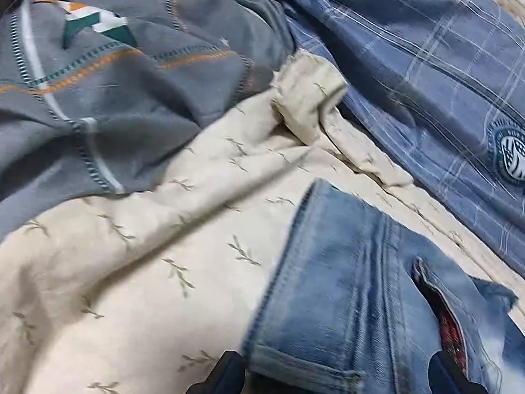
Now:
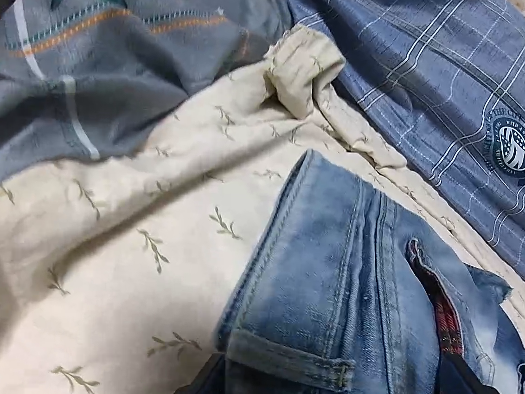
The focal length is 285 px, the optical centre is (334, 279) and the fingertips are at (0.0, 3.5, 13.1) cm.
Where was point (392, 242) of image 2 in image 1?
[397, 262]
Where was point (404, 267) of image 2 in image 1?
[409, 285]
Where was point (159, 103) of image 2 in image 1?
[174, 138]
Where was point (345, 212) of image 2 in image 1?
[353, 237]
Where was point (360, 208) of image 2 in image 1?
[366, 232]
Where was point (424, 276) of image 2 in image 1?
[428, 293]
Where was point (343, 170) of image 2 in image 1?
[350, 196]
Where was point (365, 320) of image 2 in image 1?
[374, 335]
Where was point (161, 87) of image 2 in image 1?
[174, 122]
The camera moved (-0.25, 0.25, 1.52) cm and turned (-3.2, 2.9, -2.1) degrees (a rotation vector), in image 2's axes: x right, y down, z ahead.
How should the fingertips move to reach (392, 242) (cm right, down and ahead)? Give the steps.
Same point in image 1: (397, 262)
Lens distortion: small
Without the rotation = (397, 262) rotated by (3.2, -2.9, 2.1) degrees = (383, 248)
Parallax in x = 383 - 392 = -9 px, too small to triangulate
Estimated depth: about 17.0 cm
Right of the camera = (x - centre x) * depth / focal length = (392 - 334) * 17.0 / 285 = 3.5 cm
Down from the camera = (y - centre y) * depth / focal length = (242 - 279) * 17.0 / 285 = -2.2 cm
From the fingertips = (right, down, depth) - fingertips = (3.5, -2.2, 17.0) - (0.0, 3.5, 13.1) = (3.5, -5.7, 3.9) cm
Between the fingers? no
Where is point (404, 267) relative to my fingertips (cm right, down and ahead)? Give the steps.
Same point in image 1: (409, 285)
Lens distortion: small
Without the rotation = (409, 285) rotated by (3.2, -2.9, 2.1) degrees = (394, 272)
Parallax in x = 394 - 404 = -10 px
Pixels from centre = 394 - 334 = 60 px
Depth = (focal length * move right - pixels from centre * move ahead) / parallax = (285 * (-0.25) - 60 * 1.52) / (-10) = (-71.25 - 91.2) / (-10) = -162.45 / (-10) = 16.2 cm
Right of the camera = (x - centre x) * depth / focal length = (404 - 334) * 16.2 / 285 = 4.0 cm
Down from the camera = (y - centre y) * depth / focal length = (267 - 279) * 16.2 / 285 = -0.7 cm
From the fingertips = (right, down, depth) - fingertips = (4.0, -0.7, 16.2) - (0.0, 3.5, 13.1) = (4.0, -4.2, 3.1) cm
Between the fingers? no
